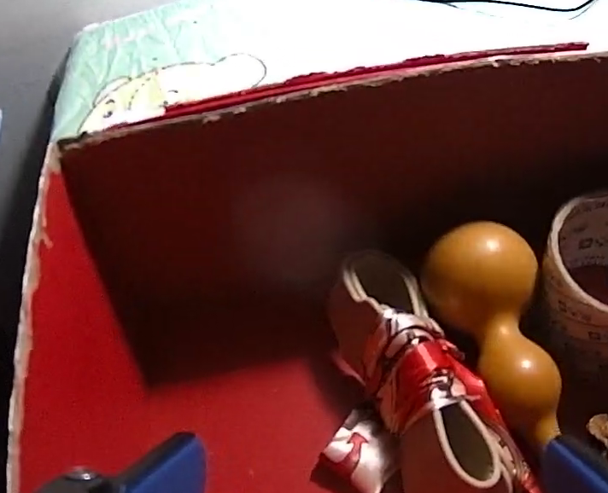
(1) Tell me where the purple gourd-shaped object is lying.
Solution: The gourd-shaped object is orange-brown, not purple, and it lies on the right side inside the red box.
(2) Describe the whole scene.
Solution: An open red box with worn edges fills most of the view, with its contents gathered toward the right side. Inside are a glossy gourd-shaped object, a ribbon-wrapped beige item that looks like little shoes, and part of a printed roll, while blue-tipped gripper fingers show at the bottom. Behind the box is a pale green sheet with a cartoon drawing, next to a bright white surface.
(3) How far back from the lens is the spot at pixel (327,217) (mm)?
Solution: 308 mm
(4) So which is further, the red box at (192,405) or the spot at pixel (88,60)?
Solution: the spot at pixel (88,60)
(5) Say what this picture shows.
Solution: It shows the inside of an open red cardboard box holding a gourd-shaped object, a pair of small beige items bound with shiny red and silver ribbon, and a roll with printing on it.
(6) The spot at pixel (110,398): more than 200 mm from the lens or not?
Solution: yes
